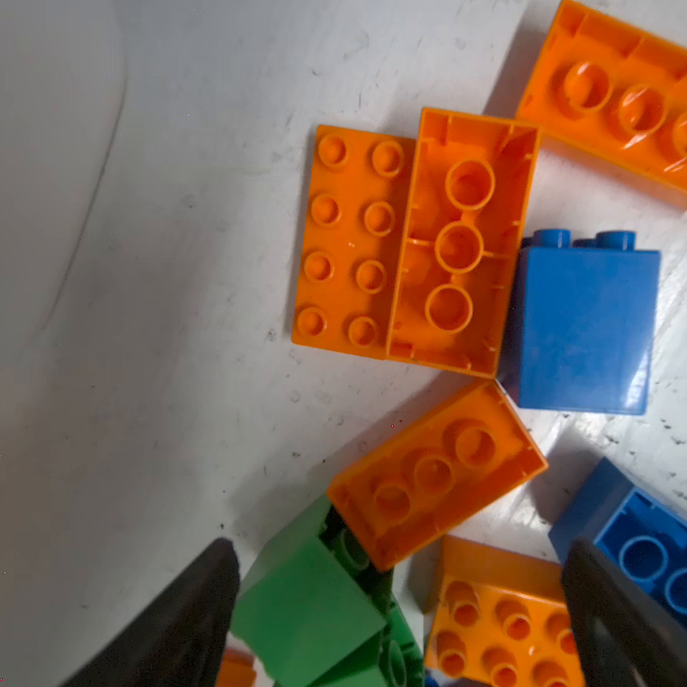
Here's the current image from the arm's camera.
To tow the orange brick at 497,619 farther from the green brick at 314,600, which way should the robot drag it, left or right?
Right
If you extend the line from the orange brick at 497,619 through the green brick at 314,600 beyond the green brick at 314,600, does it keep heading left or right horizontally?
Left
